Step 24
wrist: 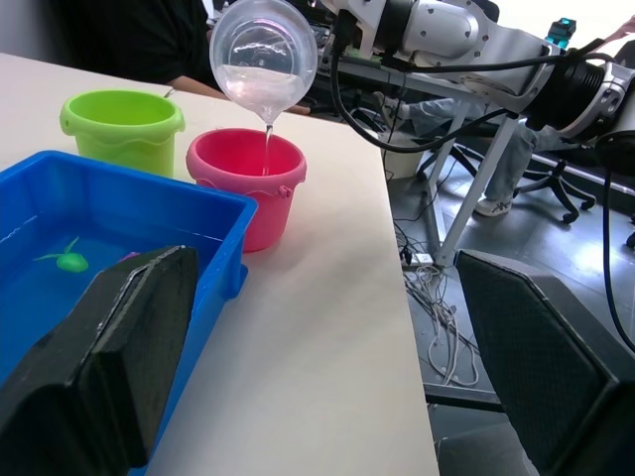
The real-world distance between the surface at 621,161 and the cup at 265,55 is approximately 30 centimetres.
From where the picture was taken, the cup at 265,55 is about 32 centimetres away.
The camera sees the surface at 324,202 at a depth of 46 centimetres.
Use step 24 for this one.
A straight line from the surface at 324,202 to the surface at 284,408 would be 27 centimetres long.
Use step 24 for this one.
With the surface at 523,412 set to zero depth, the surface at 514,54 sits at 22 centimetres.
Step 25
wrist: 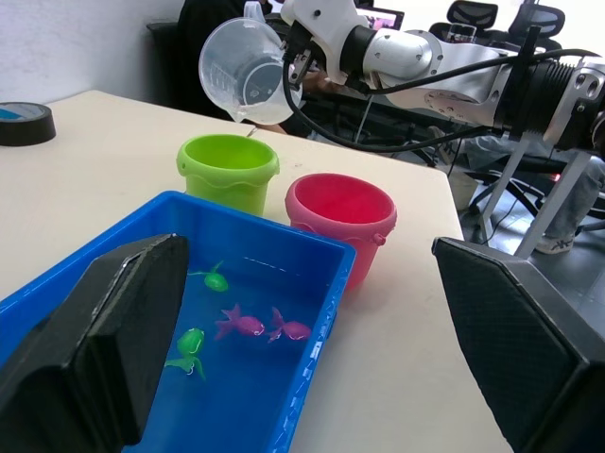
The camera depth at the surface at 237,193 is 37 centimetres.
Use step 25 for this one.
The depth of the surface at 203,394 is 23 centimetres.
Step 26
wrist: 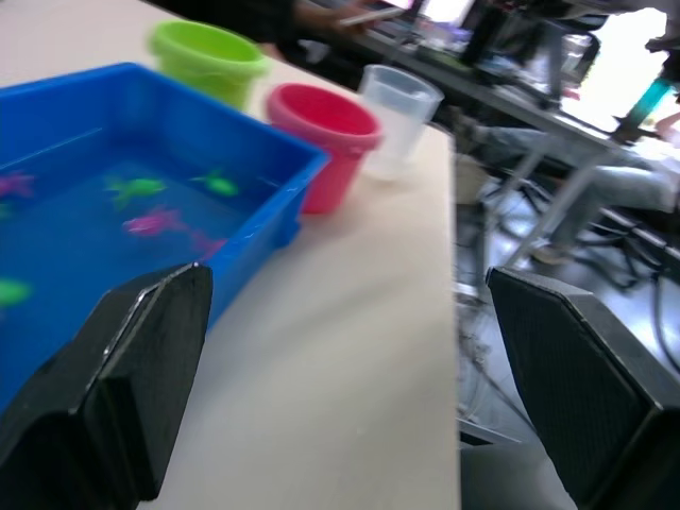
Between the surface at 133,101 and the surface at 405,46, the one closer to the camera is the surface at 133,101.
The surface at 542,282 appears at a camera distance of 8 centimetres.
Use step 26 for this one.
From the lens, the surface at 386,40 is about 112 centimetres away.
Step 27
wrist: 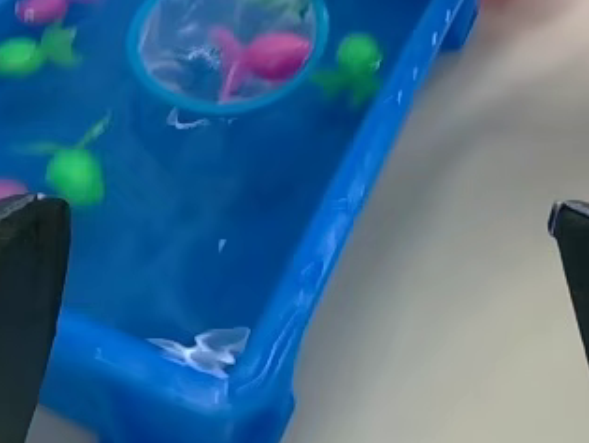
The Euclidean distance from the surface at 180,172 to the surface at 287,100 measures 5 centimetres.
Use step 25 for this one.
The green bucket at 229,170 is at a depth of 36 centimetres.
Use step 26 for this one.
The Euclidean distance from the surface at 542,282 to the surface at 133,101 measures 35 centimetres.
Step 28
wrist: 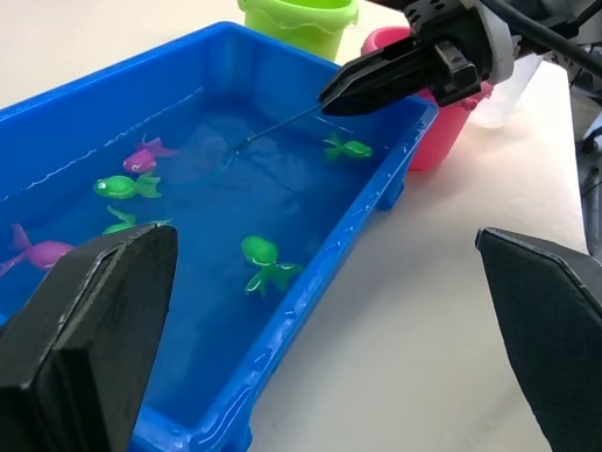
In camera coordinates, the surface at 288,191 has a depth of 30 centimetres.
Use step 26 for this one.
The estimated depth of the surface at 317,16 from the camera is 107 centimetres.
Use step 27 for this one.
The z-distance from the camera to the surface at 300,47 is 27 centimetres.
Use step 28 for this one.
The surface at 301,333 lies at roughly 23 centimetres from the camera.
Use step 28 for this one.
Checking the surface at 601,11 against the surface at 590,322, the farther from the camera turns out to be the surface at 601,11.
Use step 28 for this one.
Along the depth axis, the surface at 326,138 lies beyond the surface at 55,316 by 29 centimetres.
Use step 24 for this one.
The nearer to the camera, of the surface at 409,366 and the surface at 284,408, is the surface at 284,408.
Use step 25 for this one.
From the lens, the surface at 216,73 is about 38 centimetres away.
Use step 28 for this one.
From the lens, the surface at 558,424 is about 7 centimetres away.
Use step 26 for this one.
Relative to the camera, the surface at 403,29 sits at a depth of 122 centimetres.
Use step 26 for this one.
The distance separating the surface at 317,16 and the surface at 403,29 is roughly 30 centimetres.
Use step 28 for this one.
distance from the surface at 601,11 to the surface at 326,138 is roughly 19 centimetres
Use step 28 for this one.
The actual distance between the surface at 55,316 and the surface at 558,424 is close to 7 centimetres.
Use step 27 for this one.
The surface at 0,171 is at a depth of 24 centimetres.
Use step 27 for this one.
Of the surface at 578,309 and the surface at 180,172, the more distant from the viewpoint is the surface at 180,172.
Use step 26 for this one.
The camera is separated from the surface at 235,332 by 24 centimetres.
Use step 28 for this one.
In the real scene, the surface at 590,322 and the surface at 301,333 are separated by 18 centimetres, point to point.
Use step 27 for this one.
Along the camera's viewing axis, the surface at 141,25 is 27 centimetres out.
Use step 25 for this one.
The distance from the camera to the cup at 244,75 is 37 centimetres.
